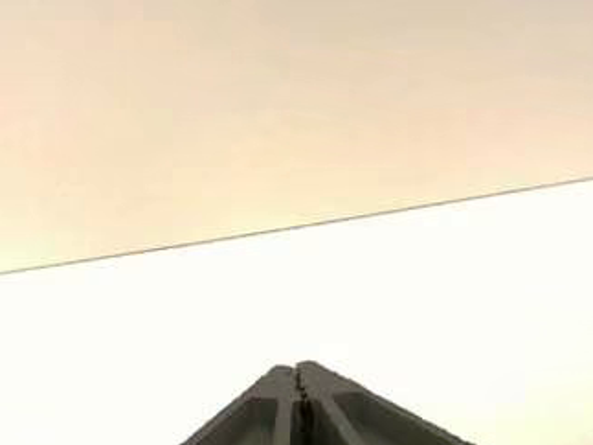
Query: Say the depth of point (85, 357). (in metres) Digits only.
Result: 0.589
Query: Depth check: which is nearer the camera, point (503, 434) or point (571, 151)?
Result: point (503, 434)
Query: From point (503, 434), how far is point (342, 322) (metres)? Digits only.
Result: 0.145
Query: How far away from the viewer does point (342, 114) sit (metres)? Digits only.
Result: 0.641
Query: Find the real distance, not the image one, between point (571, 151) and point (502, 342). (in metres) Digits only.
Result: 0.213
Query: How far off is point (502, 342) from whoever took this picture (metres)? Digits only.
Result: 0.587
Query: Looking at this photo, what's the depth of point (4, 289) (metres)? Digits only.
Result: 0.648
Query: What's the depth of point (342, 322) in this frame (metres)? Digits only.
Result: 0.607
